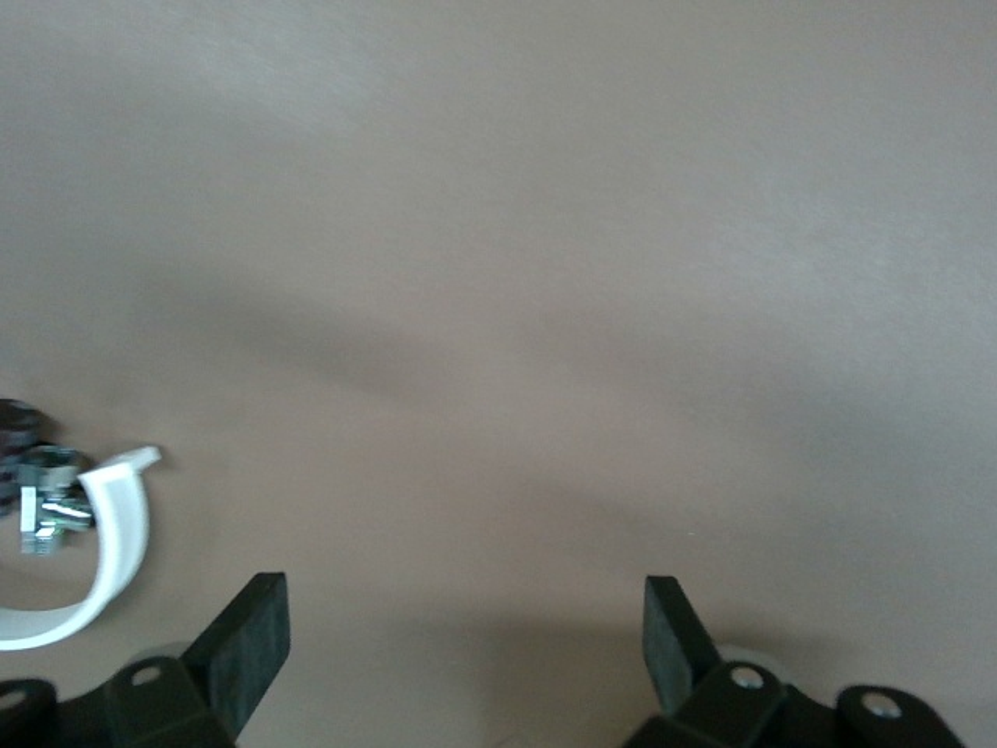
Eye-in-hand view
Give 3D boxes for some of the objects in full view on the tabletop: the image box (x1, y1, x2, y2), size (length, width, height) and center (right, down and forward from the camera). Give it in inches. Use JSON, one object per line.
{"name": "shiny metal object", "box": [19, 446, 93, 555], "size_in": [2.3, 1.4, 0.7], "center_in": [-9.1, 2.7, 12.6]}

